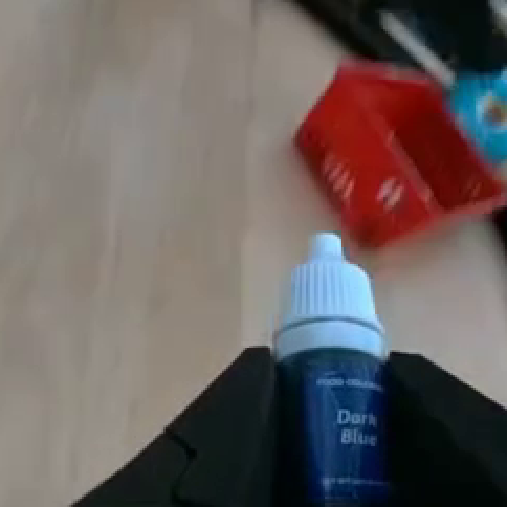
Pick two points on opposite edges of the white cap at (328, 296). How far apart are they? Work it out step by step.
True size ≈ 1.4 cm
Opposite edges: (288, 296), (373, 296)
Size in the image = 373 - 288 = 85 px
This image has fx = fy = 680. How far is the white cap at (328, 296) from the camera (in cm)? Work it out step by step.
Distance from the camera = focal length · true size / size in the image = 680 · 1.4 / 85 = 11.2 cm
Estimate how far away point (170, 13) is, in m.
0.410
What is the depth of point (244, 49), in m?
0.457
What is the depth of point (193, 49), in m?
0.407
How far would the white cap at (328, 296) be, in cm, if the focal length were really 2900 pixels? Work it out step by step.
Distance from the camera = focal length · true size / size in the image = 2900 · 1.4 / 85 = 47.8 cm
